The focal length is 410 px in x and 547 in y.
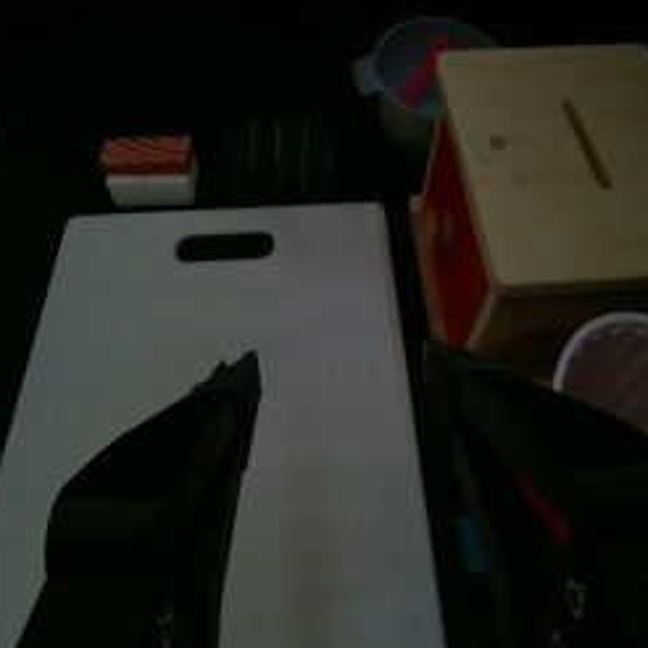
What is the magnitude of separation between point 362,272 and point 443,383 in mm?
176

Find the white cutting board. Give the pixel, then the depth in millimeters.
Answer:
[222, 325], 285 millimeters

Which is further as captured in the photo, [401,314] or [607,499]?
[401,314]

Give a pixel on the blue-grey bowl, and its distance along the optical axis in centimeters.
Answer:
[396,61], 37.9 centimeters

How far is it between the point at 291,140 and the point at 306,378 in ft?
0.477

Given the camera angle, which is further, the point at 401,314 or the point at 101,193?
the point at 101,193

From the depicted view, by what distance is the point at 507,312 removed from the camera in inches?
7.95

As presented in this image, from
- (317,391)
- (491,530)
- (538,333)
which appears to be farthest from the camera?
(317,391)

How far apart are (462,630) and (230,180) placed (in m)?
0.277

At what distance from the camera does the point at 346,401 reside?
258mm

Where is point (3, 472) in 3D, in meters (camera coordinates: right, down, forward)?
(-0.193, 0.067, 0.244)

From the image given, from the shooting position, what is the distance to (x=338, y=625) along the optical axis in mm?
207

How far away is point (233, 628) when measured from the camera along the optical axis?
0.207 meters

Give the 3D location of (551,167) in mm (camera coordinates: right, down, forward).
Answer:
(120, -62, 217)

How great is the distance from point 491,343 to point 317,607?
13.7 centimetres

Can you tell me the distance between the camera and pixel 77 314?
0.956 feet

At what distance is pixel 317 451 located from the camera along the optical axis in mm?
245

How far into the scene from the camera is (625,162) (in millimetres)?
217

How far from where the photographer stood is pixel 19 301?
299 millimetres
